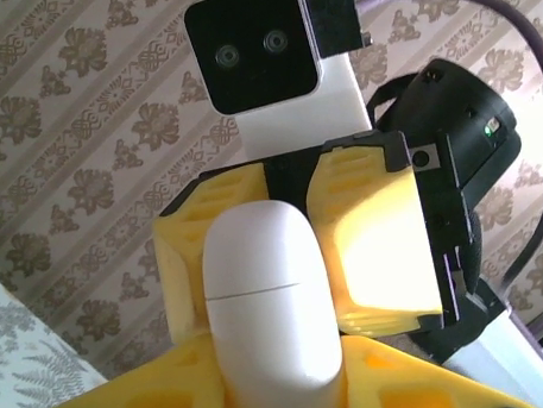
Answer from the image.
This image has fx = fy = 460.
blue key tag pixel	Blue key tag not visible.
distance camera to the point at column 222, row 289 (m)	0.07
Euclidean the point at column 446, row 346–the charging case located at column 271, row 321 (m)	0.24
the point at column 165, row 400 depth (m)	0.07
